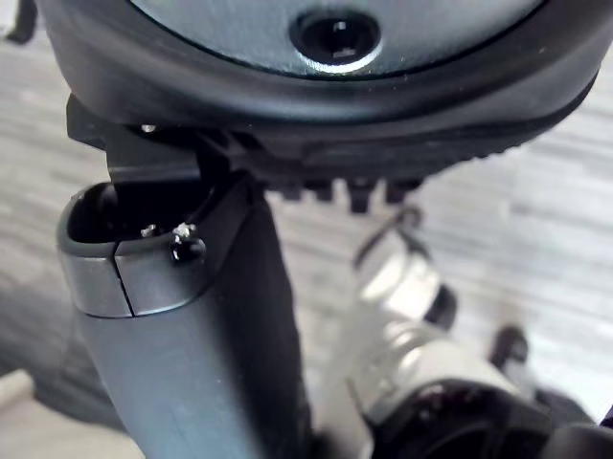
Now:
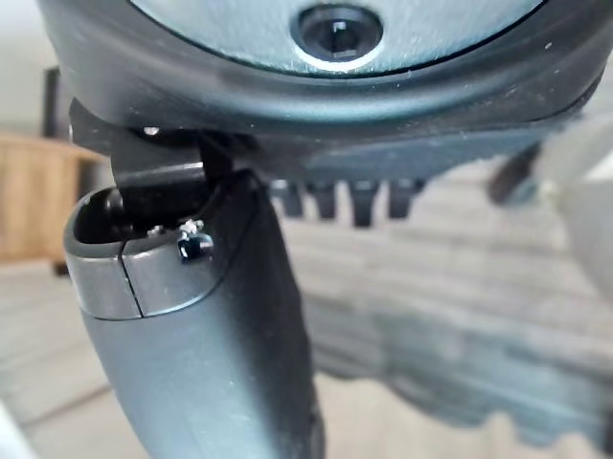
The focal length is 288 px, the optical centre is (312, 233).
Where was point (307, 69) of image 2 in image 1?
moved
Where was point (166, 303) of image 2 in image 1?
moved
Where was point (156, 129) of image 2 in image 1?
moved
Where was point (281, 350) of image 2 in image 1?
on the gripper
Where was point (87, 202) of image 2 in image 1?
on the gripper
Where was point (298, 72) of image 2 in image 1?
moved
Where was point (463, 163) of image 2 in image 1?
on the gripper
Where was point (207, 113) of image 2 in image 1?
on the gripper
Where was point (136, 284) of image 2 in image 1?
moved
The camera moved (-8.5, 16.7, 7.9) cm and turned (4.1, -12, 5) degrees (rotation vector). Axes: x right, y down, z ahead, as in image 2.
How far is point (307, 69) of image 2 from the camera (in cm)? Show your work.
Same point in image 1: it moved, so can't triangulate
Depth by eye ≈ 4.5 cm
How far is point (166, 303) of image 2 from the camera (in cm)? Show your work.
Same point in image 1: it moved, so can't triangulate
Depth by eye ≈ 5.1 cm
